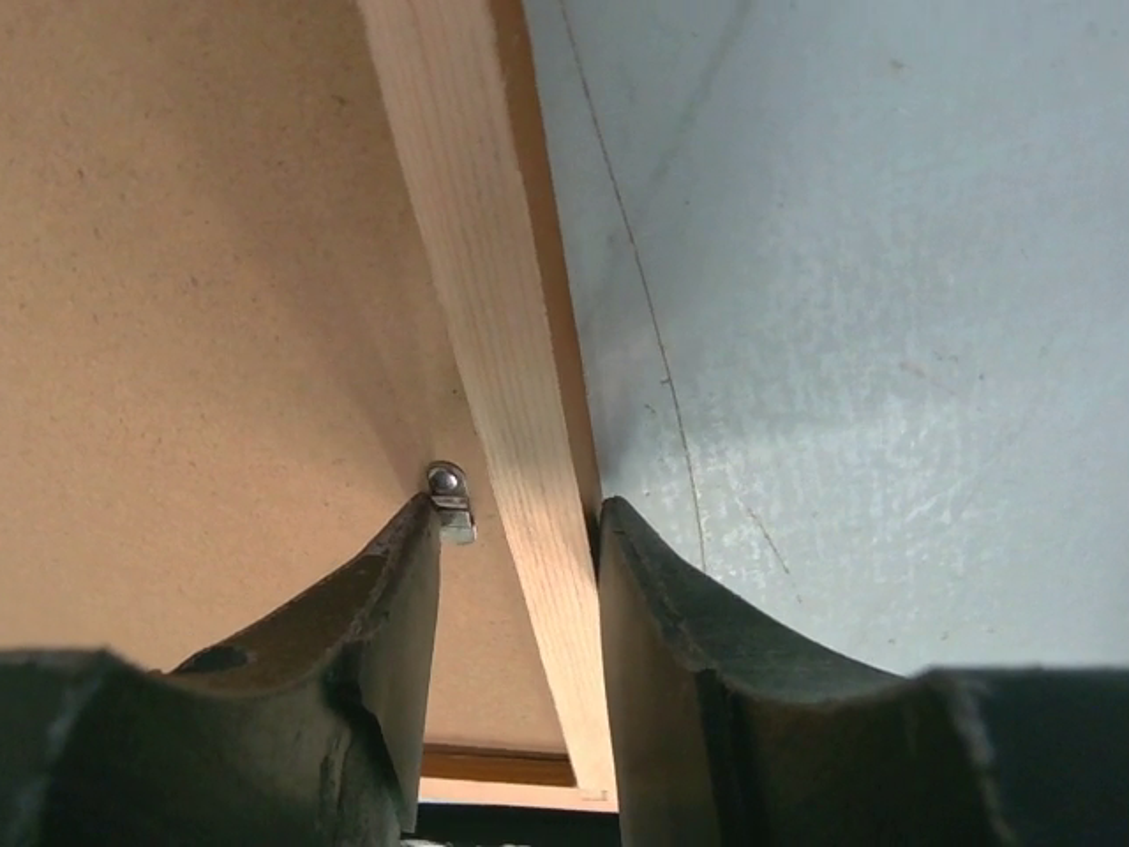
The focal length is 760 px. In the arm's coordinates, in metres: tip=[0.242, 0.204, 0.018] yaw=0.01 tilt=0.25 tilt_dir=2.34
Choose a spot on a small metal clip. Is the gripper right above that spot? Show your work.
Small metal clip: pixel (445, 475)
Spot straight below the gripper: (518, 510)
Offset right in the picture ≈ -0.015 m
Offset up in the picture ≈ 0.006 m
Picture right, in the arm's axes = (cos(yaw), sin(yaw)) = (cos(0.01), sin(0.01)) = (1.000, 0.010)
Picture up, in the arm's axes = (-sin(yaw), cos(yaw)) = (-0.010, 1.000)
Move = offset right × picture right + offset up × picture up = -0.015 × (1.000, 0.010) + 0.006 × (-0.010, 1.000) = (-0.015, 0.006) m
Goal = tip + move = (0.242, 0.204) + (-0.015, 0.006) = (0.227, 0.210) m
Length of the move = √((-0.015)² + 0.006²) = 0.016 m
Lined up (within 0.02 m)? 0.016 < 0.02, so yes
